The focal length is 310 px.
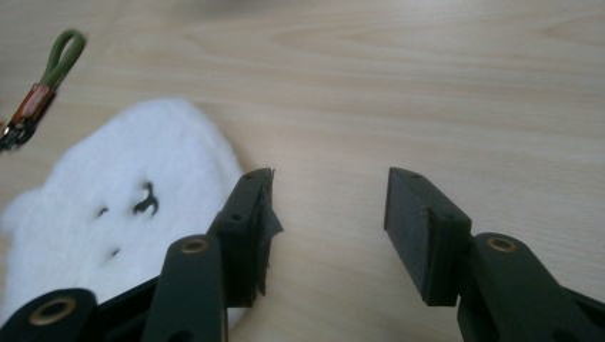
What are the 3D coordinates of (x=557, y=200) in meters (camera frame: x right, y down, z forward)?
(0.091, 0.011, 0.110)

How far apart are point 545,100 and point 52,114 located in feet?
1.11

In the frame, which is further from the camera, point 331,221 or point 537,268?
point 331,221

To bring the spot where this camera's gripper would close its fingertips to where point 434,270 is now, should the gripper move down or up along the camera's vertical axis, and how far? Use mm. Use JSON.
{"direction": "down", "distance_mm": 17}

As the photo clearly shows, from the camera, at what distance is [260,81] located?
0.614 feet

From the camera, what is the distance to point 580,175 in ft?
0.36

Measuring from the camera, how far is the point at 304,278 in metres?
0.13

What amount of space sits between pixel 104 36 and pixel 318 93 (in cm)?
24.2

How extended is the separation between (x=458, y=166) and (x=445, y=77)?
0.05m

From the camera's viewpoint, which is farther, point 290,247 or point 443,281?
point 290,247

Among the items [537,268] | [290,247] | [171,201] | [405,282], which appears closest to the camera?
[537,268]

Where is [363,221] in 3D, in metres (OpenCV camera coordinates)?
(0.026, 0.022, 0.131)

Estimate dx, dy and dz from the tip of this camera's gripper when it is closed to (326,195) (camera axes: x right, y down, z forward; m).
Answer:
(0.002, 0.005, 0.029)

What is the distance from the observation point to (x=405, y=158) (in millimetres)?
135

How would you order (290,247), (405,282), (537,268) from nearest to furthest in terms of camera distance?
(537,268) < (405,282) < (290,247)

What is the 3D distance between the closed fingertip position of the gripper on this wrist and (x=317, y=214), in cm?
3.0

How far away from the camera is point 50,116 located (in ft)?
0.85

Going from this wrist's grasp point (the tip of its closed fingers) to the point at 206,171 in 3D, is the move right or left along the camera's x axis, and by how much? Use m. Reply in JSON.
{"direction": "left", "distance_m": 0.059}

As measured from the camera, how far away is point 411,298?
11.4 cm

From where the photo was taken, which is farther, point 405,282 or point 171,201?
point 171,201

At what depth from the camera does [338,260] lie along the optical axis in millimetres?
128

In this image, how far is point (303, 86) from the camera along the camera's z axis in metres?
0.17

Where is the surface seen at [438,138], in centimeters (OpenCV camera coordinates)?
(5.9, -1.4, 13.3)

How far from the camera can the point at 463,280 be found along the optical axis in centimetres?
7.1

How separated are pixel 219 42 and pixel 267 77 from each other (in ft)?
0.20

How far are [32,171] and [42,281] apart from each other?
0.10 m

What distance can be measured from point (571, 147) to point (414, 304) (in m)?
0.08
